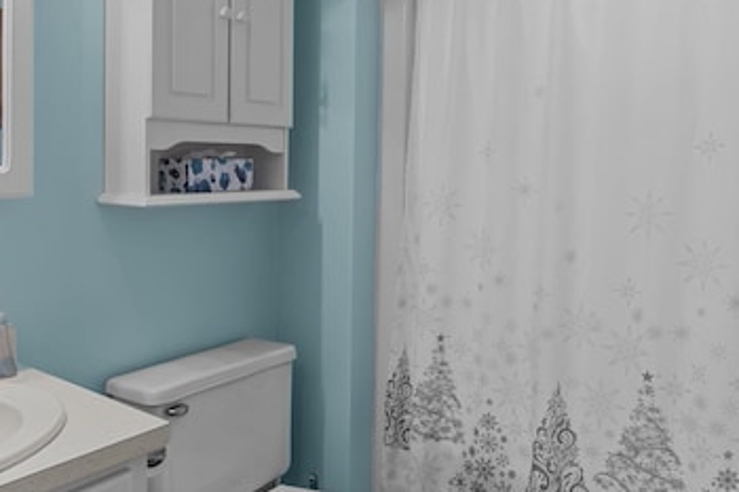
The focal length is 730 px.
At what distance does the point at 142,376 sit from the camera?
1.78 metres

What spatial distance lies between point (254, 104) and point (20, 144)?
0.60m

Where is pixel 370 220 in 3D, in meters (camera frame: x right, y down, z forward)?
(0.00, -0.08, 2.12)

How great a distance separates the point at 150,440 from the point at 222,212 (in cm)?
85

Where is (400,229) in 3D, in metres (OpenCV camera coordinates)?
(0.09, -0.05, 2.12)

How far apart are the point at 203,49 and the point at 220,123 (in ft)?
0.62

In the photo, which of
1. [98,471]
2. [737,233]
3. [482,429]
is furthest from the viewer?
[482,429]

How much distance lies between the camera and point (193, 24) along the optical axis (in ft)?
5.51

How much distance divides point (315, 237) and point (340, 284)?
163 mm

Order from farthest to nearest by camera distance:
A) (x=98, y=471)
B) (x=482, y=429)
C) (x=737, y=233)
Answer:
(x=482, y=429), (x=737, y=233), (x=98, y=471)

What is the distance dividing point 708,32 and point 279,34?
3.42 ft

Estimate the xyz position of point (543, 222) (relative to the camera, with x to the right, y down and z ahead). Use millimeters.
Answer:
(429, -61, 1810)

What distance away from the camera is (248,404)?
1933mm

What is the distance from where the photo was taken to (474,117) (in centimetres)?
190

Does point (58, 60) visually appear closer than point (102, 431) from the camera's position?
No

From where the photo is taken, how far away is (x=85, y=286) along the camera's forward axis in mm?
1750

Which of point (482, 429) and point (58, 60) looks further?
point (482, 429)

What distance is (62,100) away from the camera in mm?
1632

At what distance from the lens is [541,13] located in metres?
1.77

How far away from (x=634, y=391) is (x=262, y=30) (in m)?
1.26

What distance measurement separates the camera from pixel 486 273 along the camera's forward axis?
75.9 inches

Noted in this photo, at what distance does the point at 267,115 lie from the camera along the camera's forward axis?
191 centimetres
